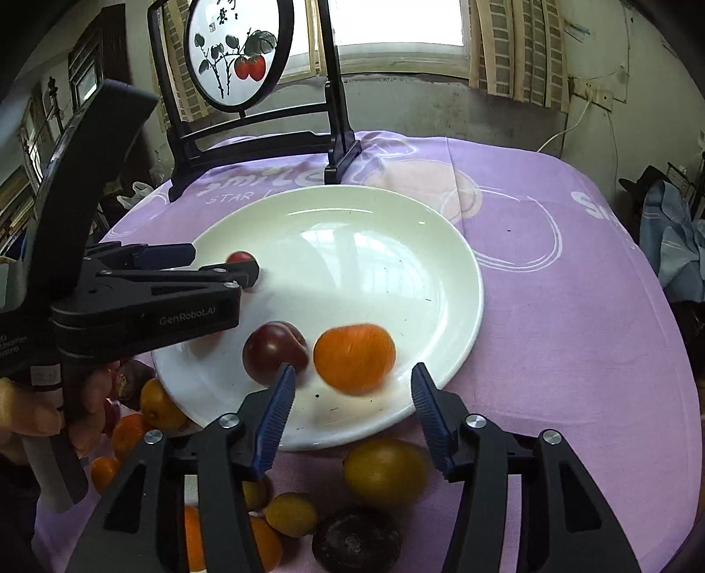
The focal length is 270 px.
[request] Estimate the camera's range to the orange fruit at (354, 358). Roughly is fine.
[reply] Estimated at 0.14 meters.
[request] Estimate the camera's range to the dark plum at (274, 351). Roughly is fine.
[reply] Estimated at 0.14 meters.
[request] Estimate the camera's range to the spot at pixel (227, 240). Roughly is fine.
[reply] Estimated at 0.25 meters.
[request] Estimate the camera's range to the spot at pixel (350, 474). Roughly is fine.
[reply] Estimated at 0.11 meters.
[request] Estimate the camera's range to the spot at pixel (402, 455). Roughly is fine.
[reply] Estimated at 0.11 meters.
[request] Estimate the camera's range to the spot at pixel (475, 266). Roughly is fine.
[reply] Estimated at 0.18 meters.
